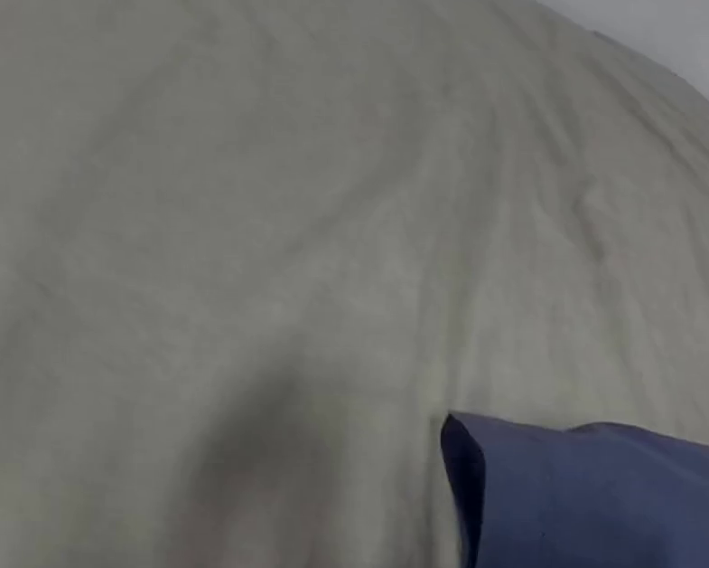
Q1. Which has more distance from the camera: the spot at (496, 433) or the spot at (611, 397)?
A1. The spot at (611, 397)

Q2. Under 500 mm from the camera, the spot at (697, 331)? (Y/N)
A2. Y

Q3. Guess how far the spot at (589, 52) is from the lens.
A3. 691 mm

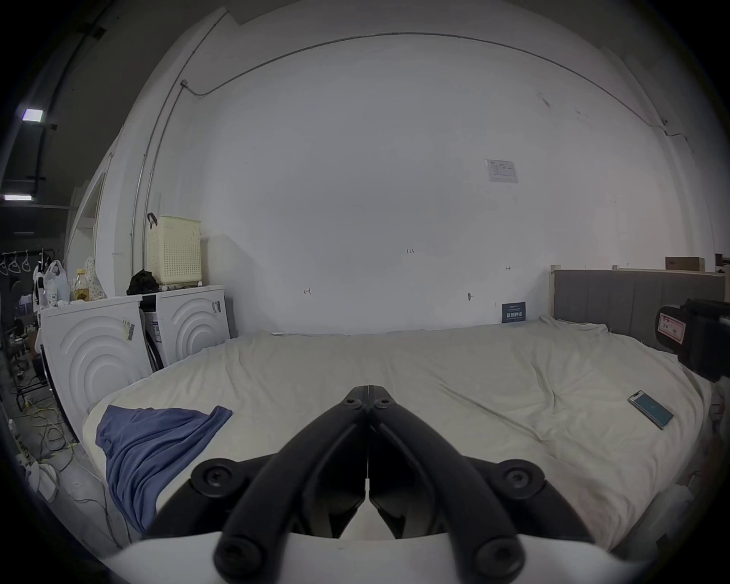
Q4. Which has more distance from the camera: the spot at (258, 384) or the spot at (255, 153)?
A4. The spot at (255, 153)

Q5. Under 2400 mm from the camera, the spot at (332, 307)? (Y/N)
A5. Y

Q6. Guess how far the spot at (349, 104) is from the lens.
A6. 1171 mm

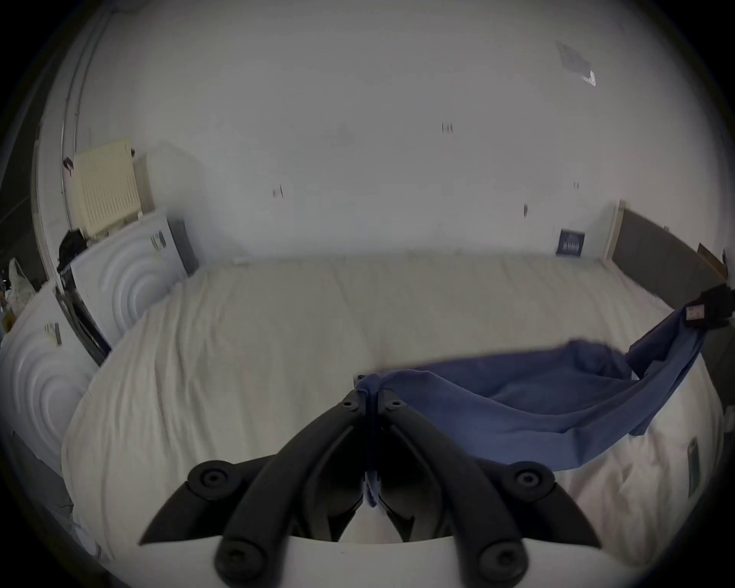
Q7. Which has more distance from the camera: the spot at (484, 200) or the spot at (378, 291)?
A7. The spot at (484, 200)

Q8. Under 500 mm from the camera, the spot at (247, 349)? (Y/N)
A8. Y

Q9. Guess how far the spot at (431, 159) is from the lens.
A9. 641 mm

